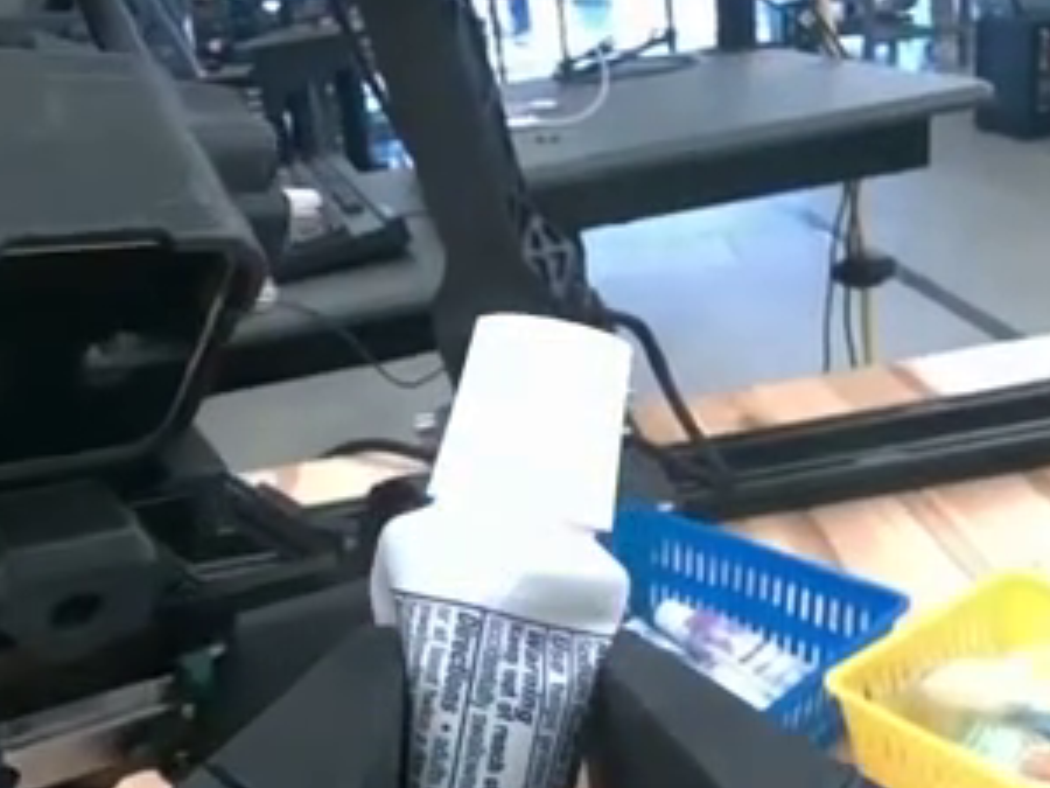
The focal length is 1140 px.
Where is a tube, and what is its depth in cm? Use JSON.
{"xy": [498, 579], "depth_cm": 9.7}
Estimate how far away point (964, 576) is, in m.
0.556
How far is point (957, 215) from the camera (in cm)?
381.1
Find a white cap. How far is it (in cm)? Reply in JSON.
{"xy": [537, 418], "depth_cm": 10.7}
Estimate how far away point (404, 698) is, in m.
0.097
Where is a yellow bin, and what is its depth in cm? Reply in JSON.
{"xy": [1020, 614], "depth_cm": 43.5}
